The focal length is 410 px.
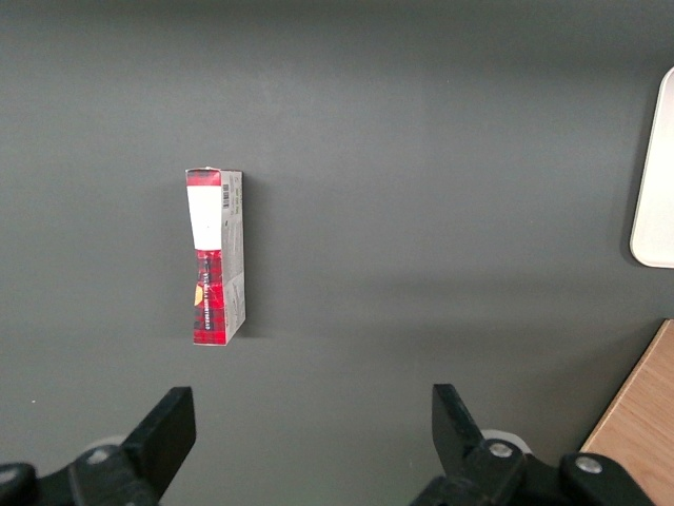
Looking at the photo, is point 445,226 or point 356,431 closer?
point 445,226

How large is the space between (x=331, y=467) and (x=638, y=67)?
0.681 m

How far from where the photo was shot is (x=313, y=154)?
1.721ft

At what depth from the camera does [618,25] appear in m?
0.490

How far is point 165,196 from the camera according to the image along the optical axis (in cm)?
53.5

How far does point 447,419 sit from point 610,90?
1.826 feet

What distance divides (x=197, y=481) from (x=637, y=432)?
0.622 meters

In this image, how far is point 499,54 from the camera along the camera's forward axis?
49.8 centimetres

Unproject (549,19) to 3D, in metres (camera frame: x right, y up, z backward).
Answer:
(0.252, 0.288, -0.489)

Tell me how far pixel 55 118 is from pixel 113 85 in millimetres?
88

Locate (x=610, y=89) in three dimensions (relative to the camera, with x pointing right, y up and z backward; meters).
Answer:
(0.337, 0.211, -0.505)

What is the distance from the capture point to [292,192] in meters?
0.535

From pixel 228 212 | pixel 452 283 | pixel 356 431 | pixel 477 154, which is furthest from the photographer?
pixel 356 431

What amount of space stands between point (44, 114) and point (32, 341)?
12.31 inches

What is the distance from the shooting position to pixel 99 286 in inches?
22.05

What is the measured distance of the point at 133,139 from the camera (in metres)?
0.520

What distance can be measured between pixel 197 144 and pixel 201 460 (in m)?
0.468

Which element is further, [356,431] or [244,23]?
[356,431]

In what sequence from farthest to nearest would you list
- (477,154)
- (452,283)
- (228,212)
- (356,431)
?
(356,431) > (452,283) > (477,154) > (228,212)

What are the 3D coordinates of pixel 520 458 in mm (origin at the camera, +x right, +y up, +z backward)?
(42, -47, -95)

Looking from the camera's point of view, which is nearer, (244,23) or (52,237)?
(244,23)

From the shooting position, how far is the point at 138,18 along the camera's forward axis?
19.34 inches

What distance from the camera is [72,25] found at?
0.493 meters
